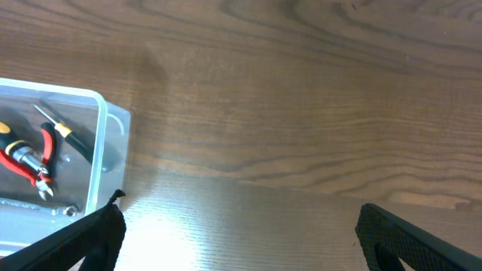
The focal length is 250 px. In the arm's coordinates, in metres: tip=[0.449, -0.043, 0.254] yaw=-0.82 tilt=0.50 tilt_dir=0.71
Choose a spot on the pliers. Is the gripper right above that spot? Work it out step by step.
Pliers: pixel (41, 179)
Going straight down, the gripper lands at: (235, 170)
Error right in the image ~ -0.274 m
Error up in the image ~ -0.014 m
Image right, in the arm's axes = (cos(yaw), sin(yaw)) = (cos(-0.82), sin(-0.82)) = (0.682, -0.731)
Image up, in the arm's axes = (-sin(yaw), cos(yaw)) = (0.731, 0.682)
Move = error right * image right + error up * image up = -0.274 * (0.682, -0.731) + (-0.014) * (0.731, 0.682) = (-0.197, 0.191) m
Goal = tip + move = (0.449, -0.043) + (-0.197, 0.191) = (0.252, 0.148) m
Length of the move = sqrt((-0.197)**2 + 0.191**2) = 0.274 m
Lined up (within 0.02 m)? 0.274 >= 0.02, so no
